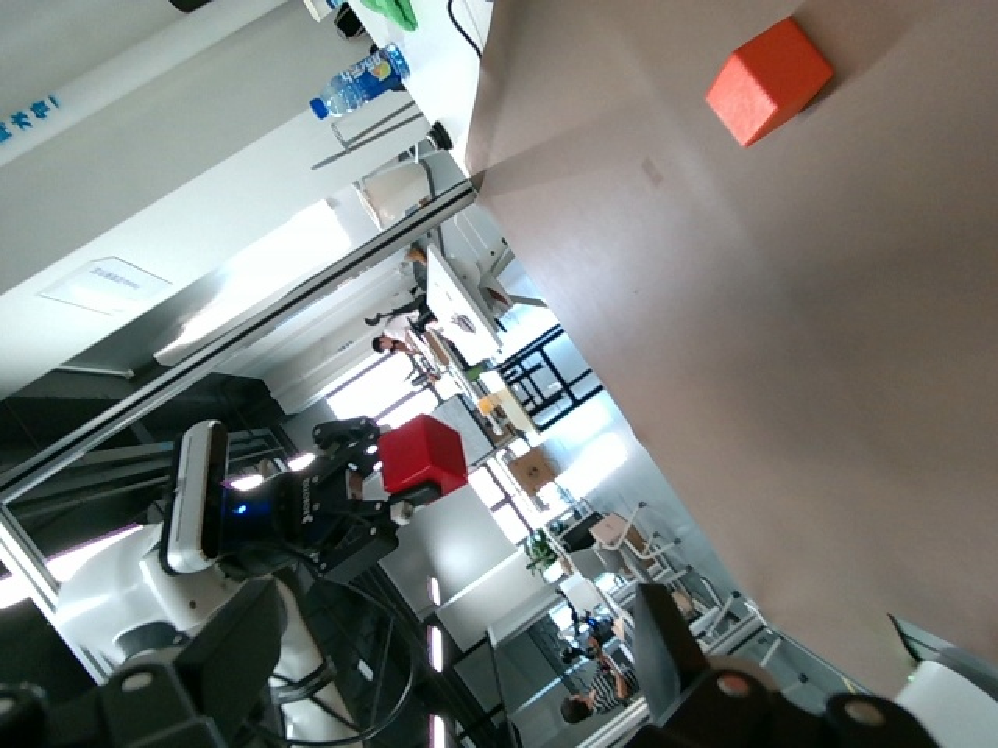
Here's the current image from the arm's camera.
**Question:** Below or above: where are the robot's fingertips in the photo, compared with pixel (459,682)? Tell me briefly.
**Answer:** In the photo, the robot's fingertips are above pixel (459,682).

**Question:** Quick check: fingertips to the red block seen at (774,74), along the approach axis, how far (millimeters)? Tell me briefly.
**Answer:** 250 mm forward.

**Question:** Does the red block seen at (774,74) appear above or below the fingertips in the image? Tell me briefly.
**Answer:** The red block seen at (774,74) appears above the fingertips in the image.

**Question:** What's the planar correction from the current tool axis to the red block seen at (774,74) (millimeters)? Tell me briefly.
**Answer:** Translate 189 mm right and 228 mm up.

